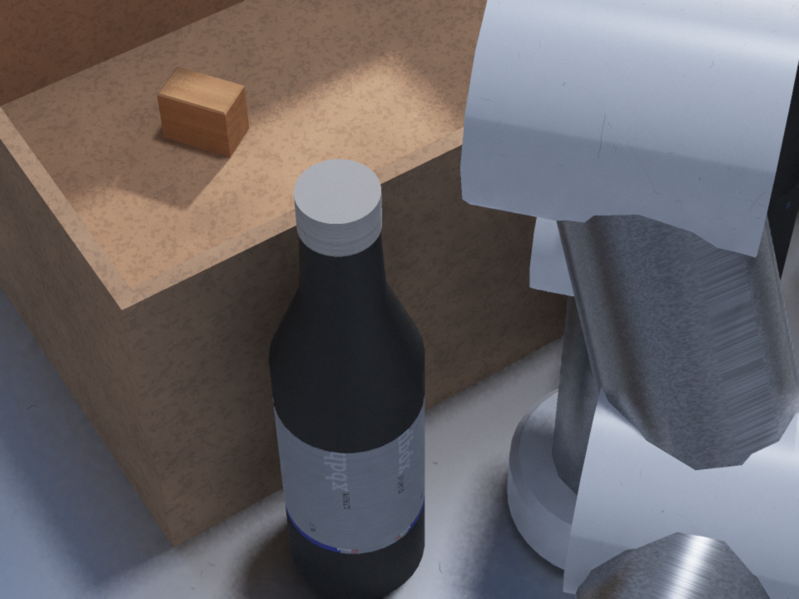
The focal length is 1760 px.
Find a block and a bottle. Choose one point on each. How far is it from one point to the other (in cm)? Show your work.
Block: pixel (203, 111), depth ≈ 90.3 cm
Bottle: pixel (349, 396), depth ≈ 64.9 cm
Difference across the image ≈ 15.6 cm
Depth difference = 90.3 - 64.9 = 25.4 cm
Total distance = √(difference across the image² + depth difference²) = √(15.6² + 25.4²) = 29.8 cm
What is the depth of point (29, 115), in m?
0.945
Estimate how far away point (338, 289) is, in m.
0.619
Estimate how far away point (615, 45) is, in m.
0.407
